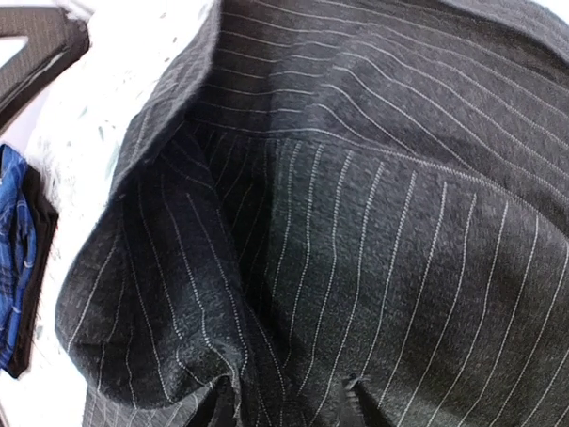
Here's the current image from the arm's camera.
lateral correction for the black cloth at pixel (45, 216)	left
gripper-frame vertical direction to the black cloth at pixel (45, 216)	down
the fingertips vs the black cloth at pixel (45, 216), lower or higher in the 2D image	lower
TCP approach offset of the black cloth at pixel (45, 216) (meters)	0.19
